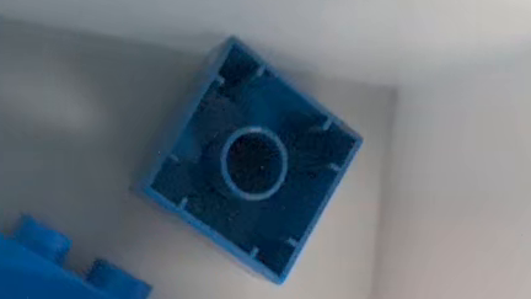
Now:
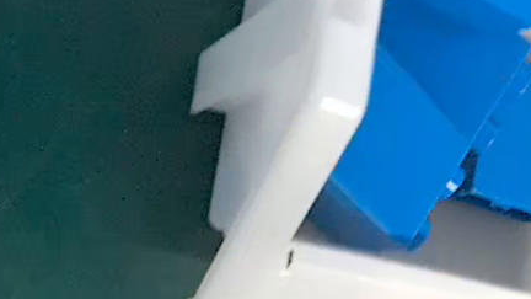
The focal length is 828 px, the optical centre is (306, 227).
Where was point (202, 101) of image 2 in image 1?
out of view
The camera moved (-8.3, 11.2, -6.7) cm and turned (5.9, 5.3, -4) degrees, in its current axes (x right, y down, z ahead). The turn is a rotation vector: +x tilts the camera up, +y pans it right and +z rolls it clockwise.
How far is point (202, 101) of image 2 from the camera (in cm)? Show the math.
Same point in image 1: out of view, so can't triangulate
Depth: about 20.1 cm
